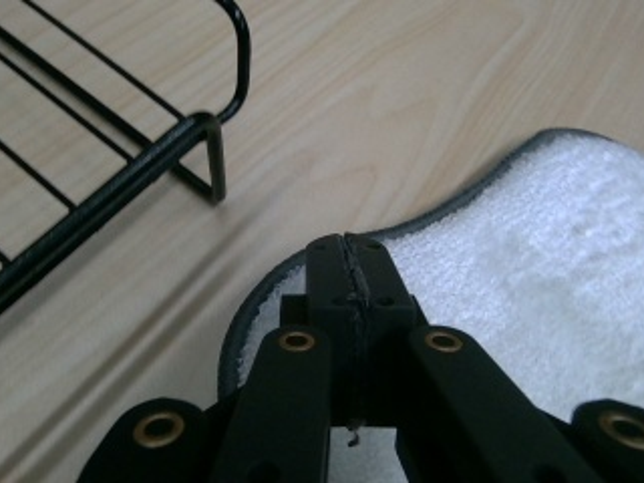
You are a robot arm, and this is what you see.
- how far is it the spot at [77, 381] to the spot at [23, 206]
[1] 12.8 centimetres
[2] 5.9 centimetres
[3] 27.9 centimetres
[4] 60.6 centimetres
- [2]
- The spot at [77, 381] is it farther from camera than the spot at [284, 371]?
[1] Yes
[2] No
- [1]
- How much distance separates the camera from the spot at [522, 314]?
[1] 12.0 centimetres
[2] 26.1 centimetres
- [1]
